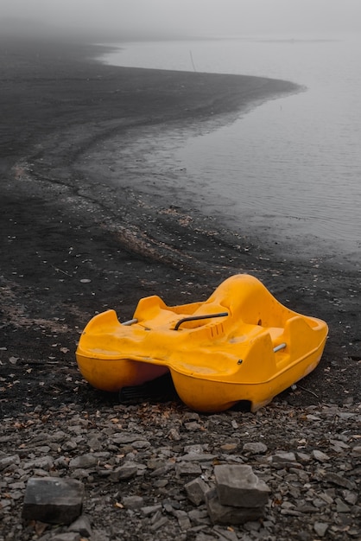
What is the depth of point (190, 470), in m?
4.96
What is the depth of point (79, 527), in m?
4.27
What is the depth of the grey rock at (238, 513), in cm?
433.6
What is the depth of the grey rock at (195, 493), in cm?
462.9
